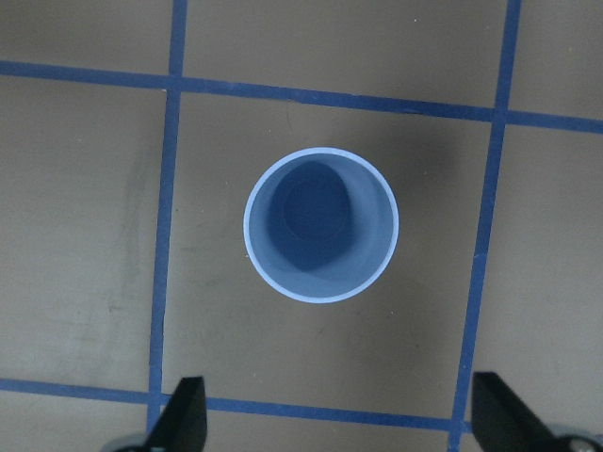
**Question:** Say the depth of the surface at (171,194).
A: 320 millimeters
B: 158 millimeters
**Answer:** A

**Question:** Say the depth of the surface at (112,373).
A: 607 millimeters
B: 1096 millimeters
C: 336 millimeters
**Answer:** C

**Question:** Say the depth of the surface at (113,279).
A: 328 millimeters
B: 1488 millimeters
C: 542 millimeters
D: 898 millimeters
**Answer:** A

**Question:** Say the depth of the surface at (42,407).
A: 157 millimeters
B: 34 millimeters
C: 73 millimeters
D: 339 millimeters
**Answer:** D

